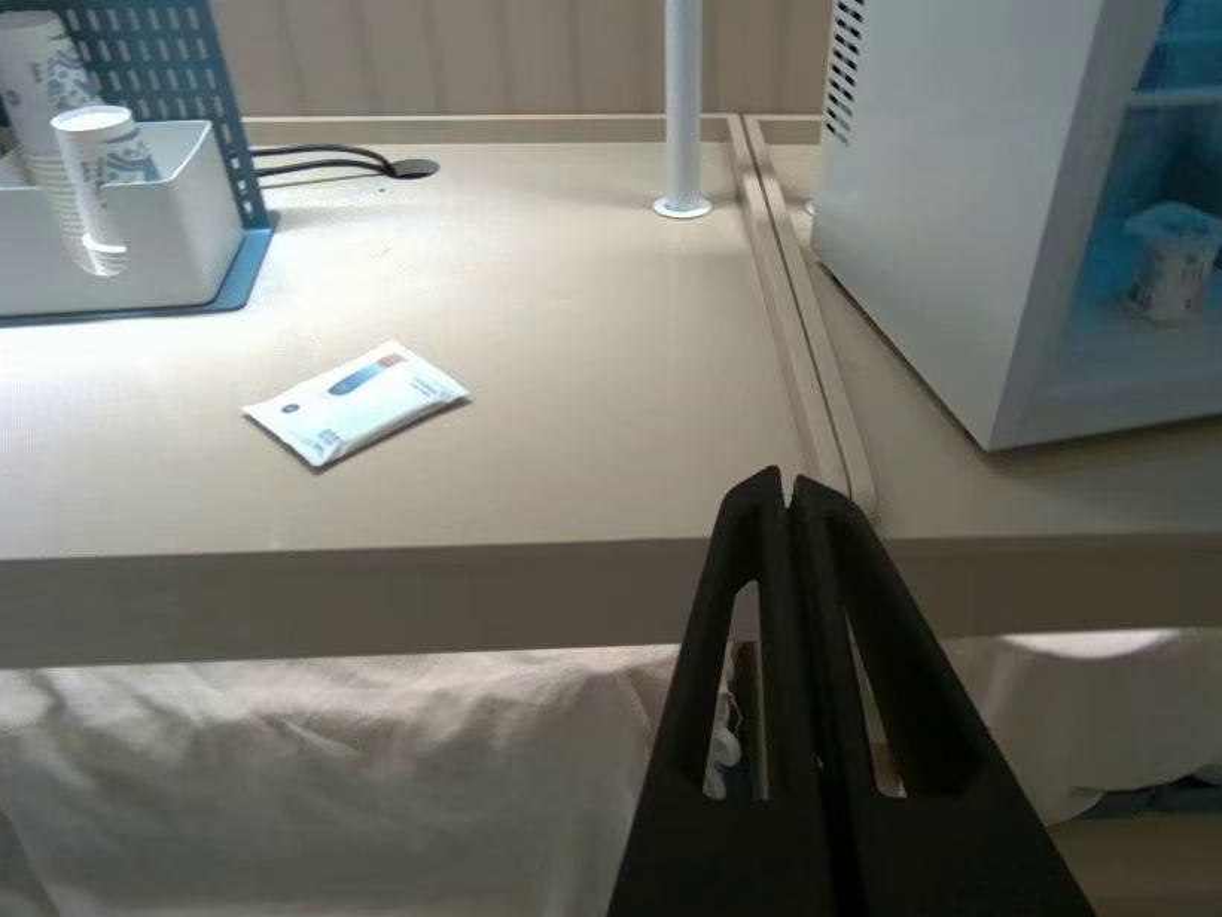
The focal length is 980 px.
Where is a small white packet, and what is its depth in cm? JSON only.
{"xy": [381, 392], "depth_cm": 68.4}
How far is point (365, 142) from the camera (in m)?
1.060
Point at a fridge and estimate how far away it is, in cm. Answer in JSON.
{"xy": [1188, 210], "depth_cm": 67.2}
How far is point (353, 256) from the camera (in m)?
0.862
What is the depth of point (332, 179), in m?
0.992
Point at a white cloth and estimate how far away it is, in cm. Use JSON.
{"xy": [328, 809], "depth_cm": 89.6}
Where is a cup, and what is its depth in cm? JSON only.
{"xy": [43, 84], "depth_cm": 71.3}
